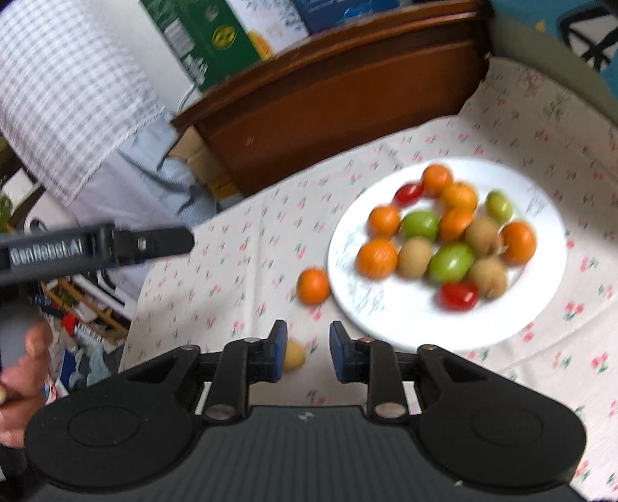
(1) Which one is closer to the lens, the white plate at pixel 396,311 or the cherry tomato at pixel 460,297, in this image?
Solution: the cherry tomato
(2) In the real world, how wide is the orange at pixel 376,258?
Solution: 3.1 cm
